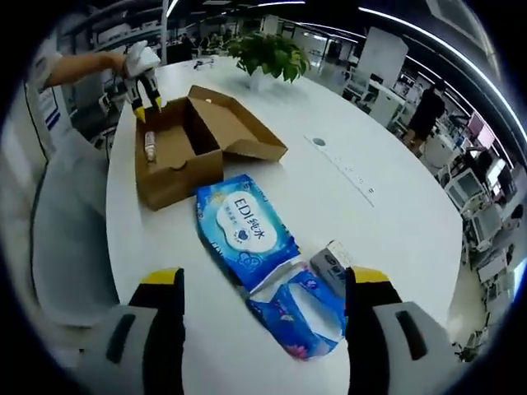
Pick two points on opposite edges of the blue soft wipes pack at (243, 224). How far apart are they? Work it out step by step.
Actual span: about 11.2 cm
Edge pixels: (214, 248), (270, 205)
Apparent span = sqrt((270 - 214)^2 + (248 - 205)^2) = 71 px
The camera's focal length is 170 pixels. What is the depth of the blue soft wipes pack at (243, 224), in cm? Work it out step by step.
Distance from the camera = focal length * actual span / apparent span = 170 * 11.2 / 71 = 26.8 cm
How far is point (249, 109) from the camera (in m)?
0.571
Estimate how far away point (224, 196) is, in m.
0.287
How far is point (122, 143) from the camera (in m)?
0.392
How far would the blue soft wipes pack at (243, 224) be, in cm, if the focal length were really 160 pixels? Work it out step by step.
Distance from the camera = focal length * actual span / apparent span = 160 * 11.2 / 71 = 25.2 cm
